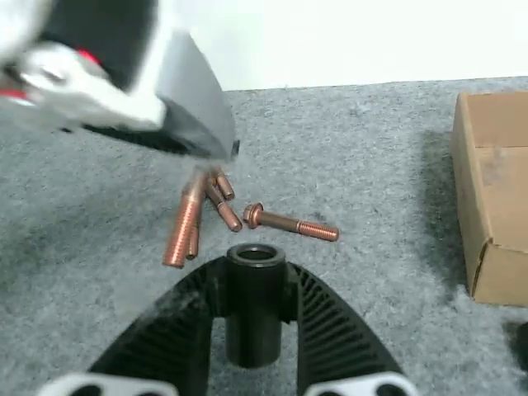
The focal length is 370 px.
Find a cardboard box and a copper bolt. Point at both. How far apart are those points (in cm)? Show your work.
Cardboard box: at (490, 128), depth: about 30.4 cm
Copper bolt: at (256, 216), depth: about 28.6 cm
Offset across the image: about 20.3 cm
Depth offset = 30.4 - 28.6 = 1.8 cm
Total distance = sqrt(offset across the image^2 + depth offset^2) = sqrt(20.3^2 + 1.8^2) = 20.4 cm
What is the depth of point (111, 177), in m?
0.398
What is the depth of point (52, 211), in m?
0.369
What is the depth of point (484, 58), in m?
0.389
